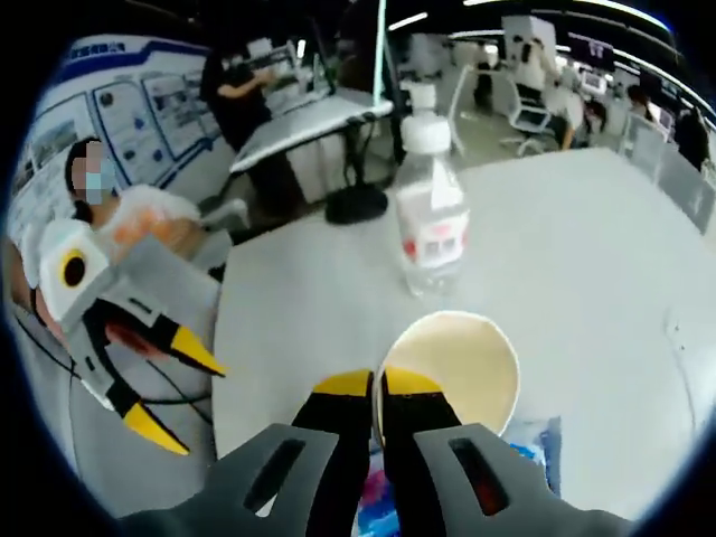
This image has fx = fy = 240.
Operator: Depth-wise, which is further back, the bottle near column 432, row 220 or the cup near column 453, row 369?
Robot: the bottle
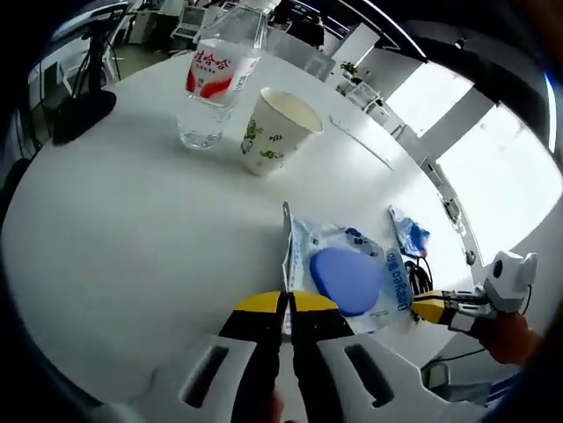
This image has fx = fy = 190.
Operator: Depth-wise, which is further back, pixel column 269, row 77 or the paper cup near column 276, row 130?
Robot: pixel column 269, row 77
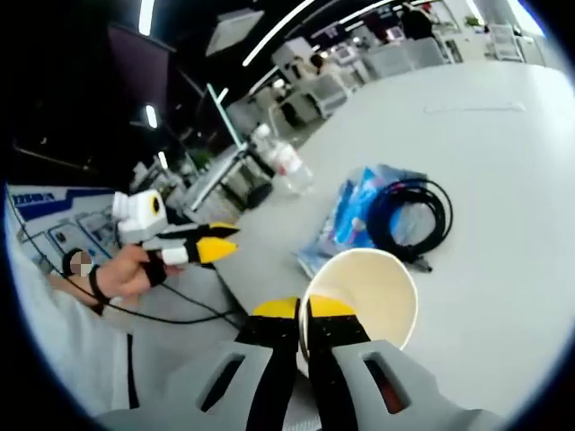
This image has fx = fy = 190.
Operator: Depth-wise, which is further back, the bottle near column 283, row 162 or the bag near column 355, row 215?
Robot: the bottle
